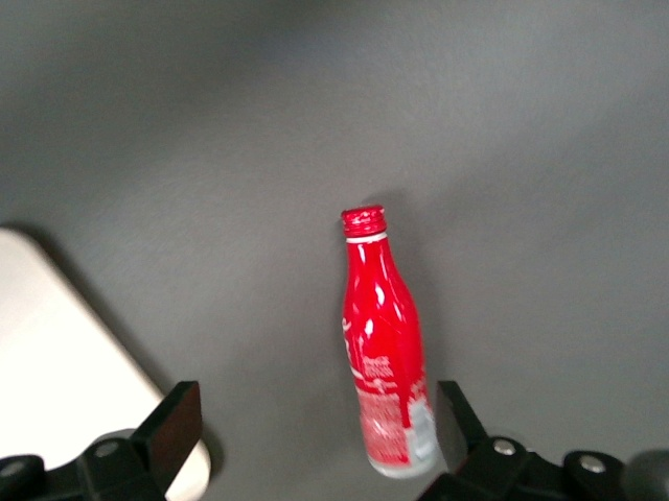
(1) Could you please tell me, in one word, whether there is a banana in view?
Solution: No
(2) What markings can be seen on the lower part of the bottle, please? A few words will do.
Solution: Small white printed text
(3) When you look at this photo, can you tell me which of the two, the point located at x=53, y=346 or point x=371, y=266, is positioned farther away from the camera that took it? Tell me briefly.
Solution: I'd go with the point located at x=53, y=346.
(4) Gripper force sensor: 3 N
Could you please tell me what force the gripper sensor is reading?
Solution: The gripper force sensor reads 3 N.
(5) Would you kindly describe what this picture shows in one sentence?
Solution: A red bottle with a red cap lies on a plain grey surface, with a white, round-cornered object at the left and black gripper parts along the bottom edge.
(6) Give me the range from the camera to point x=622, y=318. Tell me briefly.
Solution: I'd say 28.4 cm.
